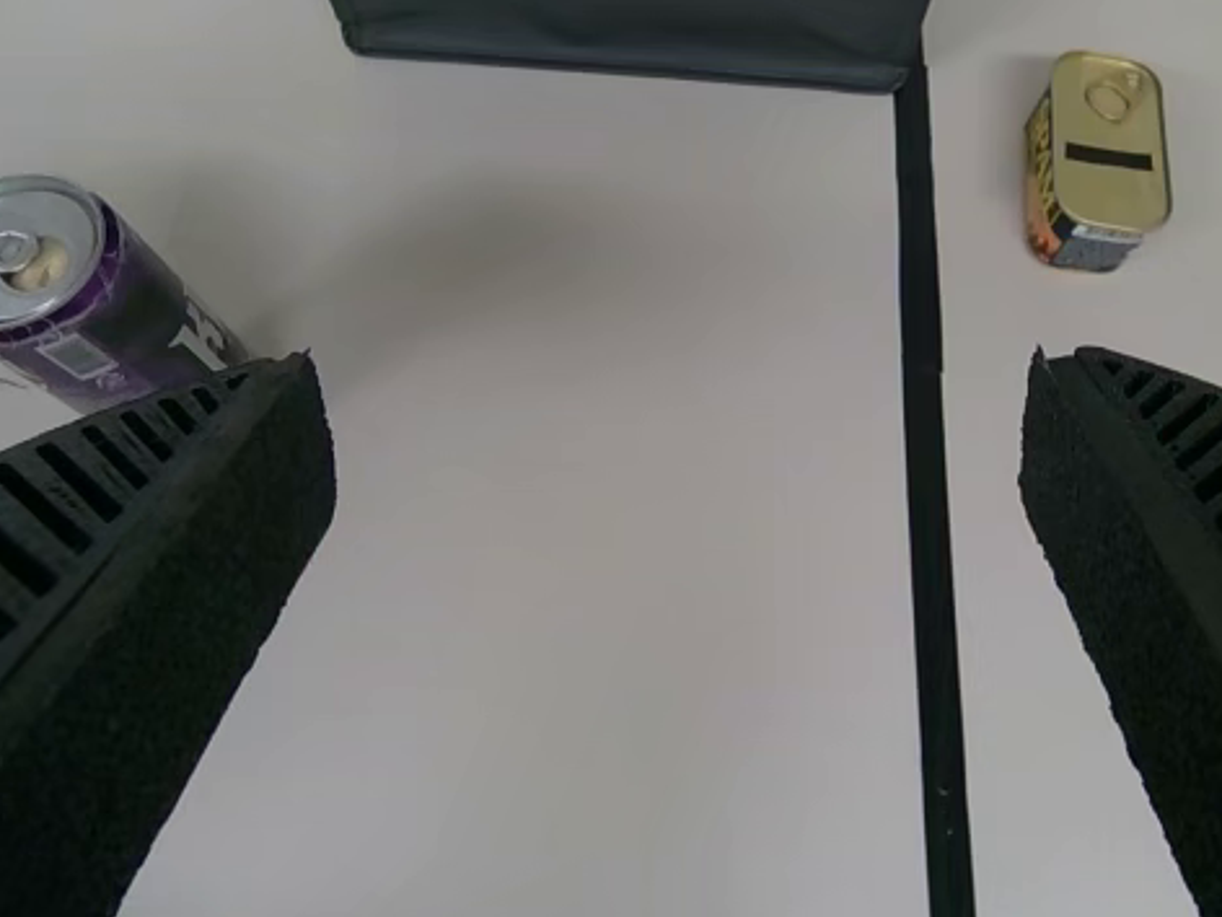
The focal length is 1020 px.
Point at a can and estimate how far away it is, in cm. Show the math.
Position in the image: (37, 275)
Opposite edges: (12, 367), (140, 239)
Apparent span = √((140 − 12)² + (367 − 239)²) = 181 px
True span ≈ 5.3 cm
Depth = focal length × true span ÷ apparent span = 1020 × 5.3 ÷ 181 = 29.9 cm
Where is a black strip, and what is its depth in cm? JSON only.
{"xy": [917, 224], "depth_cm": 50.9}
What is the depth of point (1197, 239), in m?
0.518
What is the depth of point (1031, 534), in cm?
44.4
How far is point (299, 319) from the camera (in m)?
0.463
